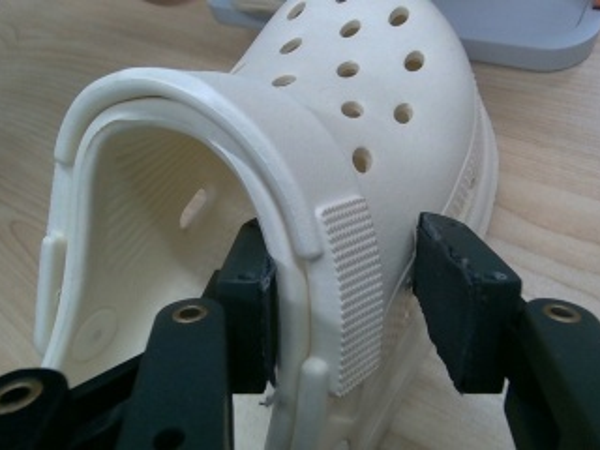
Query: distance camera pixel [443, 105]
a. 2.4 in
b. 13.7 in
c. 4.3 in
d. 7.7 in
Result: c
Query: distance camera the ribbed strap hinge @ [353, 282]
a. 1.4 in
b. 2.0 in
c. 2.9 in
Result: c
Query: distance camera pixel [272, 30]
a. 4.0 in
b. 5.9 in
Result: b
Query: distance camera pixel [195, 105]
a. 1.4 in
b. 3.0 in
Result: b
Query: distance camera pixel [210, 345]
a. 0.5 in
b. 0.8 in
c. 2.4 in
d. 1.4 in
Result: c
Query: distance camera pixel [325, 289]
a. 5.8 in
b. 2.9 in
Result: b
